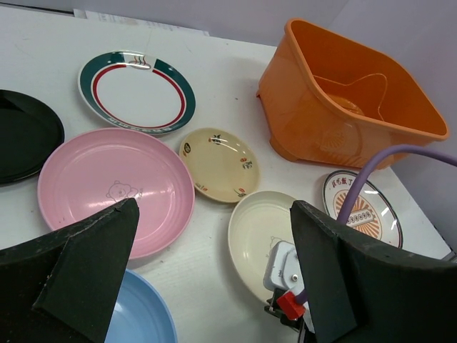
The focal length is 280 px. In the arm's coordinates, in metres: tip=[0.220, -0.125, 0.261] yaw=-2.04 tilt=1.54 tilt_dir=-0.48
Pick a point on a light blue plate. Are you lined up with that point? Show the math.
Light blue plate: at (141, 318)
Spot straight below the gripper: (133, 301)
Gap right in the picture ≈ 0.014 m
Gap up in the picture ≈ -0.016 m
Picture right, in the arm's axes = (cos(yaw), sin(yaw)) = (cos(-2.04), sin(-2.04)) = (-0.452, -0.892)
Picture up, in the arm's axes = (-sin(yaw), cos(yaw)) = (0.892, -0.452)
Move = gap right × picture right + gap up × picture up = 0.014 × (-0.452, -0.892) + (-0.016) × (0.892, -0.452) = (-0.021, -0.005) m
Goal = tip + move = (0.220, -0.125) + (-0.021, -0.005) = (0.199, -0.130) m
Length of the move = √((-0.021)² + (-0.005)²) = 0.022 m
Lined up (within 0.02 m)? 0.022 ≥ 0.02, so no
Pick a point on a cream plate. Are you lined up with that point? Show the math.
Cream plate: at (223, 166)
Spot straight below the gripper: (133, 301)
Gap right in the picture ≈ 0.110 m
Gap up in the picture ≈ 0.238 m
Picture right, in the arm's axes = (cos(yaw), sin(yaw)) = (cos(-2.04), sin(-2.04)) = (-0.452, -0.892)
Picture up, in the arm's axes = (-sin(yaw), cos(yaw)) = (0.892, -0.452)
Move = gap right × picture right + gap up × picture up = 0.110 × (-0.452, -0.892) + 0.238 × (0.892, -0.452) = (0.163, -0.206) m
Goal = tip + move = (0.220, -0.125) + (0.163, -0.206) = (0.383, -0.331) m
Length of the move = √(0.163² + (-0.206)²) = 0.263 m
Lined up (within 0.02 m)? 0.263 ≥ 0.02, so no
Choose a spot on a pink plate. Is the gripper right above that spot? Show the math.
Pink plate: at (103, 167)
Spot straight below the gripper: (133, 301)
Gap right in the picture ≈ -0.076 m
Gap up in the picture ≈ 0.176 m
Picture right, in the arm's axes = (cos(yaw), sin(yaw)) = (cos(-2.04), sin(-2.04)) = (-0.452, -0.892)
Picture up, in the arm's axes = (-sin(yaw), cos(yaw)) = (0.892, -0.452)
Move = gap right × picture right + gap up × picture up = -0.076 × (-0.452, -0.892) + 0.176 × (0.892, -0.452) = (0.191, -0.012) m
Goal = tip + move = (0.220, -0.125) + (0.191, -0.012) = (0.411, -0.137) m
Length of the move = √(0.191² + (-0.012)²) = 0.191 m
Lined up (within 0.02 m)? 0.191 ≥ 0.02, so no
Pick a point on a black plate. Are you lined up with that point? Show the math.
Black plate: at (32, 133)
Spot straight below the gripper: (133, 301)
Gap right in the picture ≈ -0.176 m
Gap up in the picture ≈ 0.194 m
Picture right, in the arm's axes = (cos(yaw), sin(yaw)) = (cos(-2.04), sin(-2.04)) = (-0.452, -0.892)
Picture up, in the arm's axes = (-sin(yaw), cos(yaw)) = (0.892, -0.452)
Move = gap right × picture right + gap up × picture up = -0.176 × (-0.452, -0.892) + 0.194 × (0.892, -0.452) = (0.253, 0.069) m
Goal = tip + move = (0.220, -0.125) + (0.253, 0.069) = (0.473, -0.056) m
Length of the move = √(0.253² + 0.069²) = 0.262 m
Lined up (within 0.02 m)? 0.262 ≥ 0.02, so no
